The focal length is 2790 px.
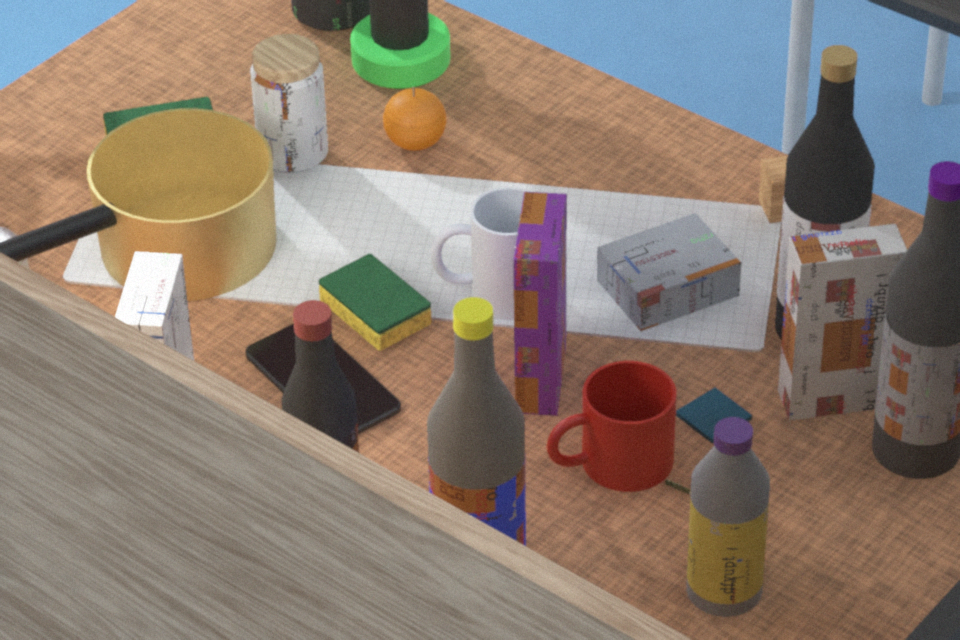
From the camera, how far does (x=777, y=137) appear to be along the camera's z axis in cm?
390.6

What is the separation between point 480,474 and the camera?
2147 mm

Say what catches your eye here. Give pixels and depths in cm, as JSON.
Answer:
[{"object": "jar", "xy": [290, 101], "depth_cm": 263.5}, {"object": "tile", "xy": [710, 412], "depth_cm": 243.0}]

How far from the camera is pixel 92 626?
204.2 cm

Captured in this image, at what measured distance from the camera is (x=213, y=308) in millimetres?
2554

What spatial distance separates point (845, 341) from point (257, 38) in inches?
31.34

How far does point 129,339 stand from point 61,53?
1.108 meters

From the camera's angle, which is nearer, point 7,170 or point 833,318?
point 833,318

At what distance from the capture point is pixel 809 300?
7.673 feet

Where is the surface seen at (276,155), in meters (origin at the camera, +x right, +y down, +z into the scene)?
(-0.196, -0.158, 2.680)

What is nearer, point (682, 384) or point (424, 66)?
point (682, 384)

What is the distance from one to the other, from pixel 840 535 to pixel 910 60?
183.2 centimetres

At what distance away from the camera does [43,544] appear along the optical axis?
2022 millimetres

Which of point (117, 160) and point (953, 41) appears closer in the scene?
point (117, 160)

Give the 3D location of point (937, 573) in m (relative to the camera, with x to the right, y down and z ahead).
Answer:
(0.375, 0.208, 2.288)

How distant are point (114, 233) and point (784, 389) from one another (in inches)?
24.47

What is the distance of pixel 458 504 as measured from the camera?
2173mm

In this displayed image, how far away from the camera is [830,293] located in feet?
7.669
